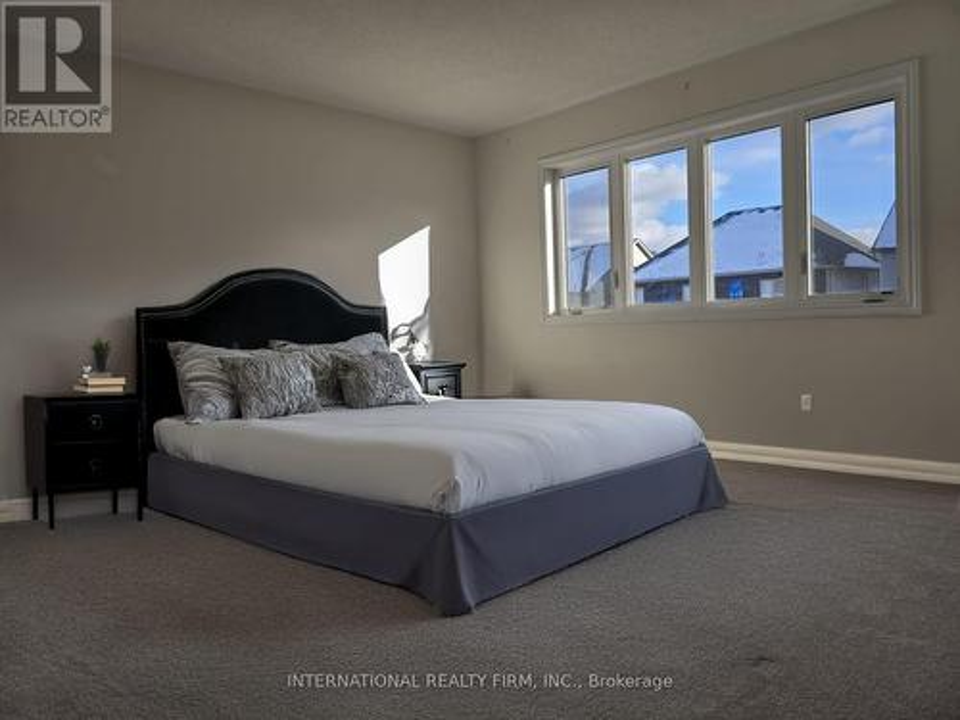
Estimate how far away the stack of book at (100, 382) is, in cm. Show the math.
Endpoints: (73, 384), (127, 386)
Real size ≈ 28.6 cm
Size in the image = √((127 − 73)² + (386 − 384)²) = 54 px
Focal length ≈ 760 px
Distance = focal length × real size ÷ size in the image = 760 × 28.6 ÷ 54 = 402.5 cm
